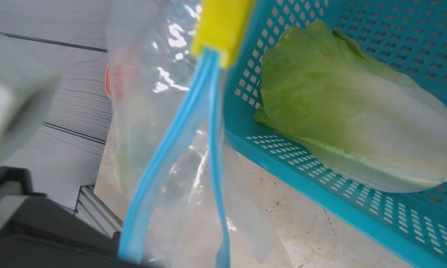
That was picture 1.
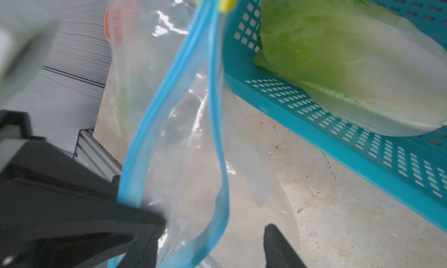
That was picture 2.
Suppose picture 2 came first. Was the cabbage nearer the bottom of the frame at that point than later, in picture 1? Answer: no
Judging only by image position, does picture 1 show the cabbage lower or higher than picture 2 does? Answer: lower
